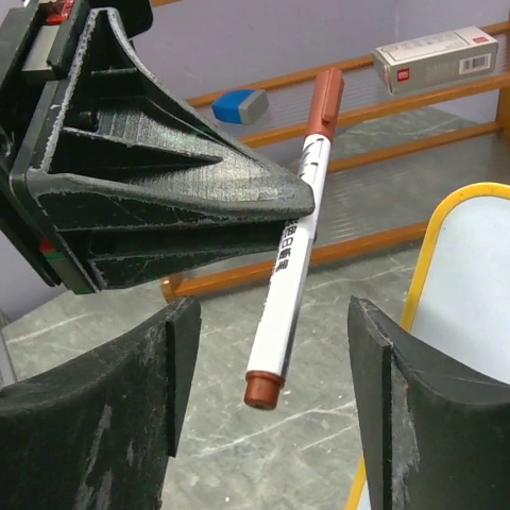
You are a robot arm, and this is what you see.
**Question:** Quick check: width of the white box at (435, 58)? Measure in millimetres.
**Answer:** 57

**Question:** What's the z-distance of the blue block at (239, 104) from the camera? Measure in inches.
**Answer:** 19.1

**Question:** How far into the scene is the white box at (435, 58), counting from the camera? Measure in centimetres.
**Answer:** 46.1

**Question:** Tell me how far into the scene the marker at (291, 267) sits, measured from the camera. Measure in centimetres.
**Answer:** 14.0

